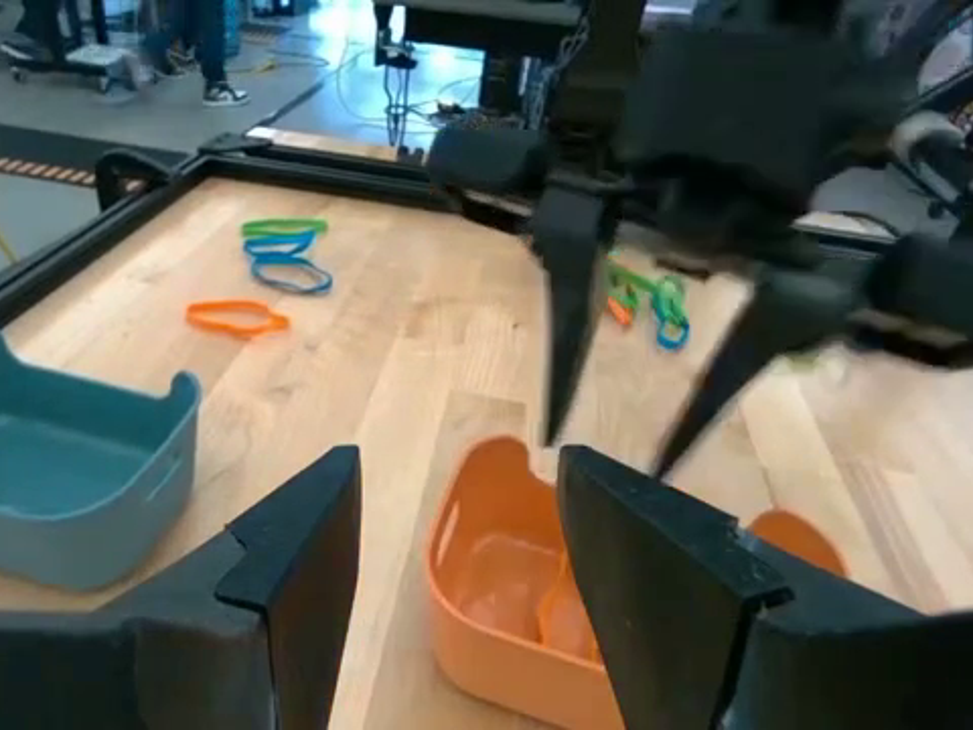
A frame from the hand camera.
The arm's lateral step to align the jaws with the orange basket near 515,649 is 2.7 centimeters right.
The left-right offset of the turquoise basket near 3,459 with respect to the end effector is 21.6 centimeters left.
Going by the hand-eye camera, the hand must shift toward the orange basket near 515,649 down.
The axial distance from the jaws to the orange basket near 515,649 is 7.5 centimeters.
